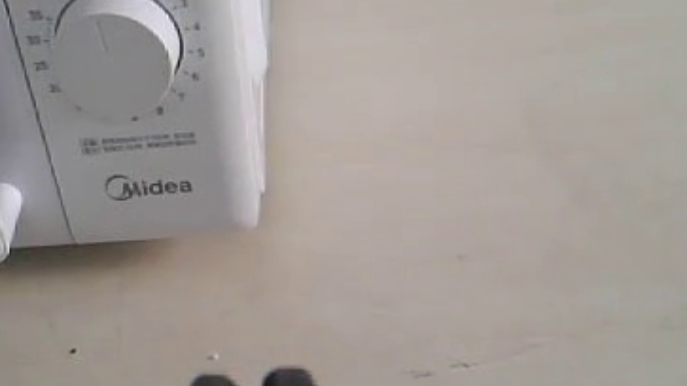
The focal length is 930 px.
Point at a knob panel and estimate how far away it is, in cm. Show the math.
Pixel: (112, 52)
Endpoints: (53, 53), (180, 53)
Span in the image = 180 - 53 = 127 px
Physical span: about 4.5 cm
Distance = focal length * physical span / span in the image = 930 * 4.5 / 127 = 33.0 cm
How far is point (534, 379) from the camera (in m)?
0.340
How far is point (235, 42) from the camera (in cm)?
34.9
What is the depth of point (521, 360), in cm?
34.8
